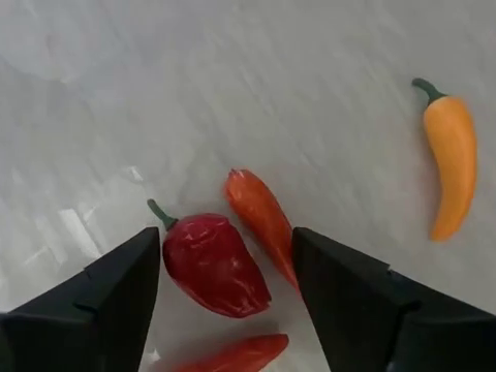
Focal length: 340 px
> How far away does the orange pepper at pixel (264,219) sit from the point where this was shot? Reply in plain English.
Maybe 4.3 inches.
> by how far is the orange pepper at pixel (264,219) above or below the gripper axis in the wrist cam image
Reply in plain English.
Target offset 0.3 inches up.
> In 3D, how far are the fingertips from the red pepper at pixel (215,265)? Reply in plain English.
The fingertips are 0.4 inches from the red pepper at pixel (215,265).
